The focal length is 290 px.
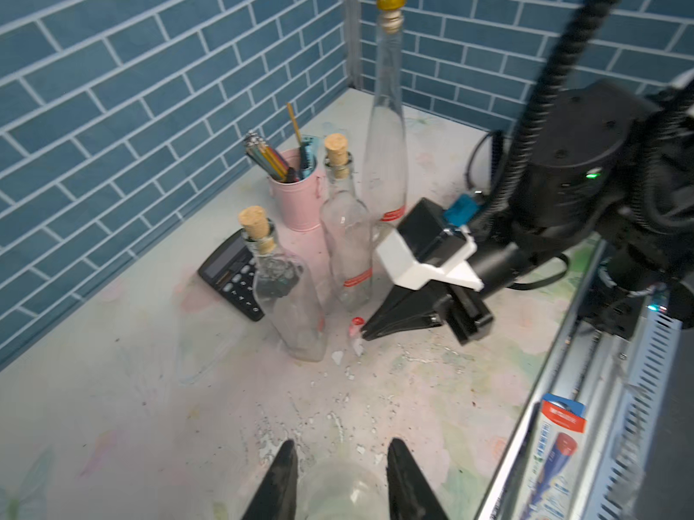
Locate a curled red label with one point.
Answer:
(357, 322)

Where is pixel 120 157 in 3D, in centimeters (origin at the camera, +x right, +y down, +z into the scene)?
(-40.8, -17.1, 52.8)

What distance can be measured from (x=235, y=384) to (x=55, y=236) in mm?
402

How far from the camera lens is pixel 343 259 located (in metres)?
0.394

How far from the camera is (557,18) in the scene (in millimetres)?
572

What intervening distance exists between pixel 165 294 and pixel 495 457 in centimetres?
58.3

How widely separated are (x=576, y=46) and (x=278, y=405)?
1.472 feet

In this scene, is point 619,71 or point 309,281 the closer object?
point 309,281

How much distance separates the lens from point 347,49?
33.79 inches

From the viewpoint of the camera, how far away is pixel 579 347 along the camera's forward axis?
1.406ft

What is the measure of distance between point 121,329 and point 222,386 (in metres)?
0.226

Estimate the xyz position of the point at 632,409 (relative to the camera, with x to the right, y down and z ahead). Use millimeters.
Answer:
(378, 185, 380)

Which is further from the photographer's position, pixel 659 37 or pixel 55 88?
pixel 659 37

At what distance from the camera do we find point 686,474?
1.114 ft

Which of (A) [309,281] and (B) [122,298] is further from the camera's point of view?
(B) [122,298]

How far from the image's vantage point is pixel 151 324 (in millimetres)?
503

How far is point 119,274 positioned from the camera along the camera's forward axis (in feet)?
1.865

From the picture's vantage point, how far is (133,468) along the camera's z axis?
1.257 ft

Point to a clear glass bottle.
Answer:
[342, 491]
